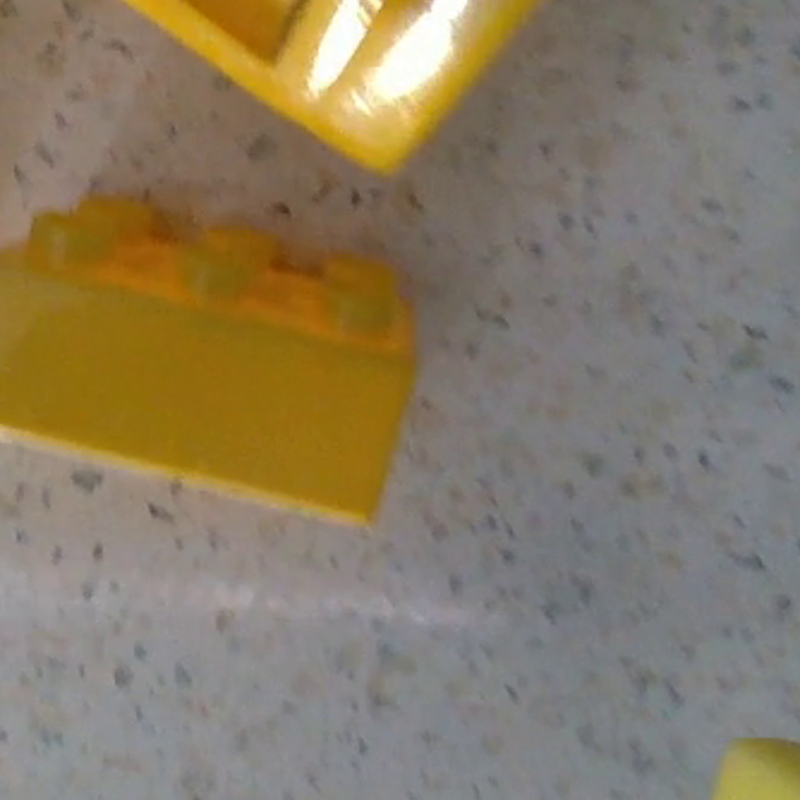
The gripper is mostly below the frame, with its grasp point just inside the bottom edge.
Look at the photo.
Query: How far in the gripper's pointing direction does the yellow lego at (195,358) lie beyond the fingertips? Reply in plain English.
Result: 2.5 cm more.
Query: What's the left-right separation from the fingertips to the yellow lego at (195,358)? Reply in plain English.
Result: 1.3 cm left or so.
